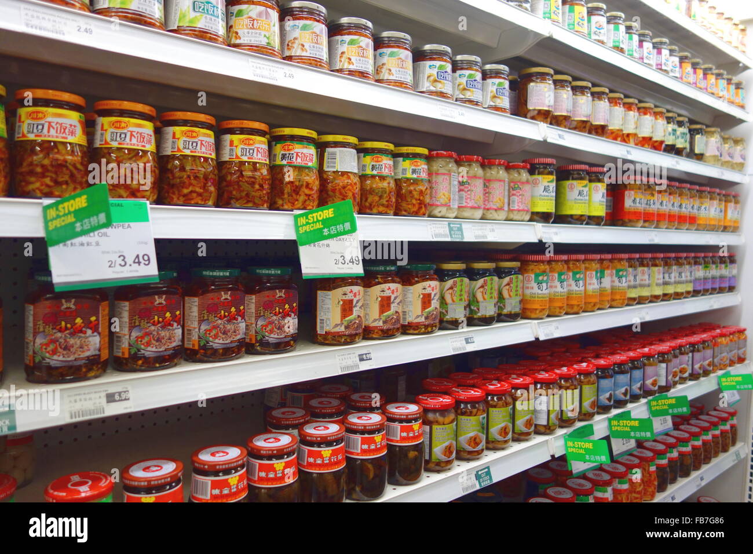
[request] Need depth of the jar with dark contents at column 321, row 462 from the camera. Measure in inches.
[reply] 37.3 inches
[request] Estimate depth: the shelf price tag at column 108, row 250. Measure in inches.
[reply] 30.2 inches
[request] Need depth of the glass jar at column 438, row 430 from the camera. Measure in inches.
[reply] 43.5 inches
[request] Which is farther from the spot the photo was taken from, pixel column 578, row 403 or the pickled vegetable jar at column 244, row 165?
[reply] pixel column 578, row 403
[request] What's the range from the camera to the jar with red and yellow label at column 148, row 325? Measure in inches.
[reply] 33.5 inches
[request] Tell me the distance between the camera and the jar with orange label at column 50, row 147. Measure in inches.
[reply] 30.4 inches
